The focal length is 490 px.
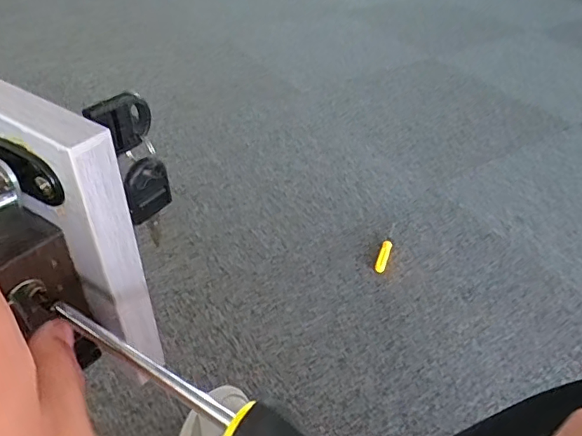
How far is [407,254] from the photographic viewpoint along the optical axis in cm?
88.6

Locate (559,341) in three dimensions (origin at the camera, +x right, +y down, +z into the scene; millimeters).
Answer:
(408, 188, 742)

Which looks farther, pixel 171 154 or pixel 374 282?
pixel 171 154

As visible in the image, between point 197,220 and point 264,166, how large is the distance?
0.733 ft

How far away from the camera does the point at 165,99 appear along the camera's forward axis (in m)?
1.339

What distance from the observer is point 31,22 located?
1.829 m

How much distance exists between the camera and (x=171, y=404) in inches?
25.51

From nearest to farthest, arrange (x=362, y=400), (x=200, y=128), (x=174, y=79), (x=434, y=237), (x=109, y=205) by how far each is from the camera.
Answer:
(x=109, y=205) < (x=362, y=400) < (x=434, y=237) < (x=200, y=128) < (x=174, y=79)

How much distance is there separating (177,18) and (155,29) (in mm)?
155

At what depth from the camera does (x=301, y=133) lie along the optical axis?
1.199m

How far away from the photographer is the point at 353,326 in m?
0.762

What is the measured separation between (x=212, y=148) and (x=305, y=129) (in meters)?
0.237

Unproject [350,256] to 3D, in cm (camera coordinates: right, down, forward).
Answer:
(10.6, 7.0, 87.6)

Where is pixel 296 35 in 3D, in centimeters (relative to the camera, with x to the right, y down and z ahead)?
(1.9, -67.6, 181.1)

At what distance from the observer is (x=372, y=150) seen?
1.164m

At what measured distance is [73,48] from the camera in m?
1.639

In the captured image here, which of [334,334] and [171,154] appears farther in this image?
[171,154]

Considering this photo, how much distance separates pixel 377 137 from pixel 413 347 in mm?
623

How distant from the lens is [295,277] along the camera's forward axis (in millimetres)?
834

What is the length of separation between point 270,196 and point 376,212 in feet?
0.718

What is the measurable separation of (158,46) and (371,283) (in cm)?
122.5

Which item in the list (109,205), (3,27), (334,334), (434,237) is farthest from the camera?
(3,27)
